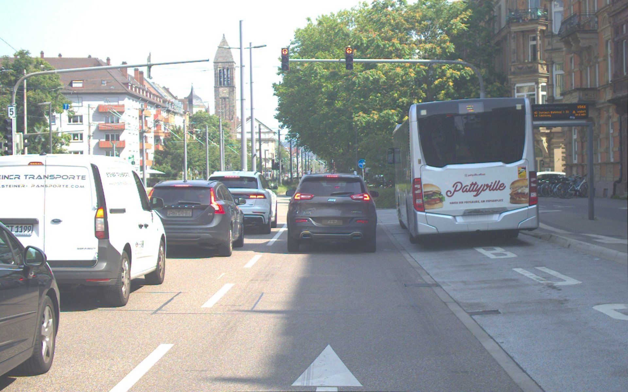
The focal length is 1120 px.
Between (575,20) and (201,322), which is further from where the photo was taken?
(575,20)

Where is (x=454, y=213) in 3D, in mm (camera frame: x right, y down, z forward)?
(2847, 423, 22441)

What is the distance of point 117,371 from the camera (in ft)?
29.4

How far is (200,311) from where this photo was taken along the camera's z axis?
1288cm

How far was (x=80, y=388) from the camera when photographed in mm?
8220

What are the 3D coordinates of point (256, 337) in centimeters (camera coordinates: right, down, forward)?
(-54, 140, 1086)

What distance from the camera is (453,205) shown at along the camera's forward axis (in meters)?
22.5

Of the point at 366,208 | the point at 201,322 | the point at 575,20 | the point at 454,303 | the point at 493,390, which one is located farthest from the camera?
the point at 575,20

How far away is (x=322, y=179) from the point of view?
888 inches

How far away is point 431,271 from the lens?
1851cm

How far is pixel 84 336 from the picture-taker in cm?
1089

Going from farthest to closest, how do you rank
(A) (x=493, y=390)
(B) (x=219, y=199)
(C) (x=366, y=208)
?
(C) (x=366, y=208), (B) (x=219, y=199), (A) (x=493, y=390)

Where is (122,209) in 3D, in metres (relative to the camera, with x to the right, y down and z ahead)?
(-2.19, 0.21, 12.99)

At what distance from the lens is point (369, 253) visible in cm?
2268

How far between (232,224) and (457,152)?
4.80 meters

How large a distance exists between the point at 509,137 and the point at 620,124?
32.8 metres

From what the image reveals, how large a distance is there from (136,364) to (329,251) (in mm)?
13865

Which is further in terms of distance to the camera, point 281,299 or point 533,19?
point 533,19

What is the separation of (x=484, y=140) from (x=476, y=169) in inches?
23.8

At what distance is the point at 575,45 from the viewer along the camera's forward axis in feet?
191

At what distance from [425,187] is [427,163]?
49 centimetres

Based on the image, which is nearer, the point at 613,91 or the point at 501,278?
the point at 501,278

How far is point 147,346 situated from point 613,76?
47.0 metres
